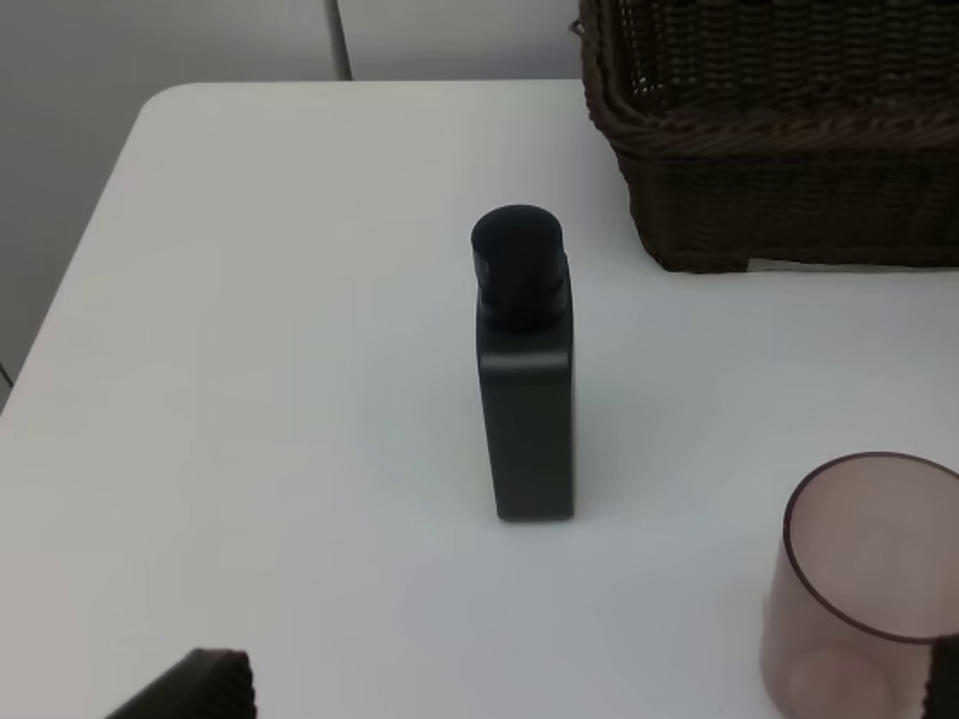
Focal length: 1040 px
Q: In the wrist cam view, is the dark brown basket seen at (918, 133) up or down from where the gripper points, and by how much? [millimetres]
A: up: 13mm
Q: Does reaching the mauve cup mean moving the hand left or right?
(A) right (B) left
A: A
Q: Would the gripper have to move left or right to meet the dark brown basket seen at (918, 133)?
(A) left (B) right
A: B
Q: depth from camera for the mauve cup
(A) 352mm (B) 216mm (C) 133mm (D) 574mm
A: A
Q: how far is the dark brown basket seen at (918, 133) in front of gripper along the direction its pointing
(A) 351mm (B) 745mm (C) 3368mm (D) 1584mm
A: A
